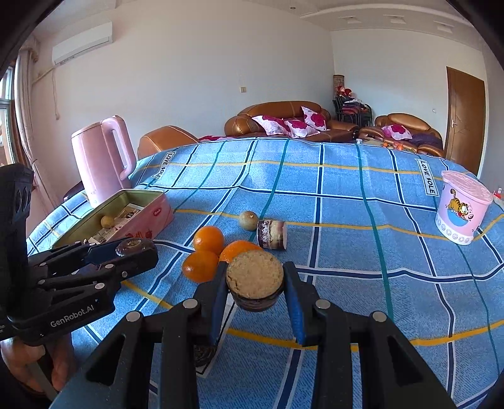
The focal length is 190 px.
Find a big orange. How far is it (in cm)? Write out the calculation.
Pixel: (242, 244)
Edges: (220, 256), (253, 243)
Span in pixels = sqrt((253 - 220)**2 + (256 - 243)**2) = 35 px
True span ~ 3.4 cm
Distance from the camera = focal length * true span / span in pixels = 190 * 3.4 / 35 = 18.5 cm
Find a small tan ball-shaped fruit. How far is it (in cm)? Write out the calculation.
Pixel: (247, 219)
Edges: (245, 230), (250, 211)
Span in pixels = sqrt((250 - 245)**2 + (230 - 211)**2) = 20 px
True span ~ 2.5 cm
Distance from the camera = focal length * true span / span in pixels = 190 * 2.5 / 20 = 23.8 cm
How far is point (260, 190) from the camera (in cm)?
33.4
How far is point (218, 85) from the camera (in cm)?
212.2
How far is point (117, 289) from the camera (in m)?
0.104
